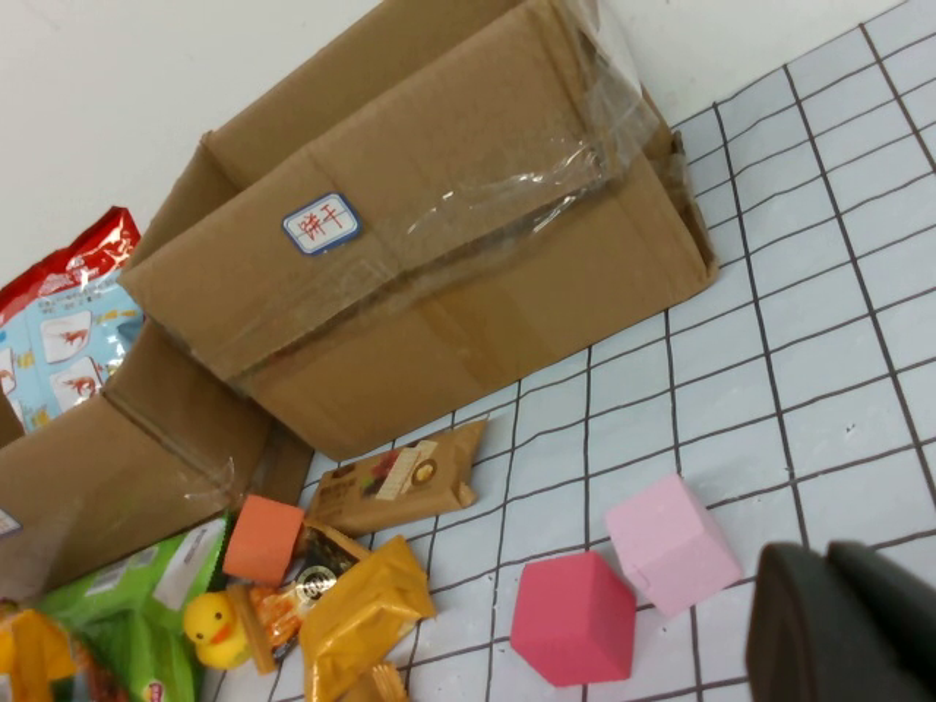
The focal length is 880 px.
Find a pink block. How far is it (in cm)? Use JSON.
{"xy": [670, 538], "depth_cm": 34.3}
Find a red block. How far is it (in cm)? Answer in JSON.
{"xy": [574, 617], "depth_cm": 34.3}
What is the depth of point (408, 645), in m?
0.44
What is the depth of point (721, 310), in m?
0.47
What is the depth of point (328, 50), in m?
0.57
